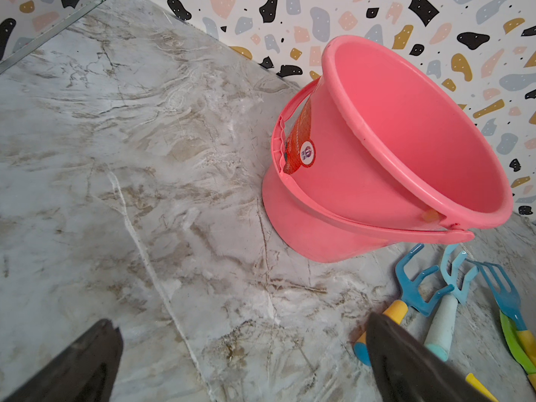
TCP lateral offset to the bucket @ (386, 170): 9.9 cm to the right
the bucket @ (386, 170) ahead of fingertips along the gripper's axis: 10.1 cm
